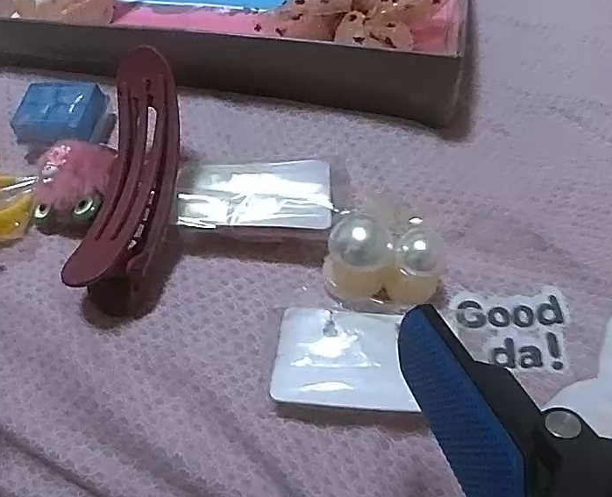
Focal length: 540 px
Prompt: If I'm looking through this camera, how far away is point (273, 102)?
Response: 10.0 inches

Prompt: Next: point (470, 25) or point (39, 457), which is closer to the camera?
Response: point (39, 457)

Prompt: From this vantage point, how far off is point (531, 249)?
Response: 8.3 inches

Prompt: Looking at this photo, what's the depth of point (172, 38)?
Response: 9.3 inches

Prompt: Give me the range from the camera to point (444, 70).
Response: 8.8 inches

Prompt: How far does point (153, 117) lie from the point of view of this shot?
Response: 8.5 inches

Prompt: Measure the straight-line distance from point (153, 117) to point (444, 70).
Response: 5.1 inches

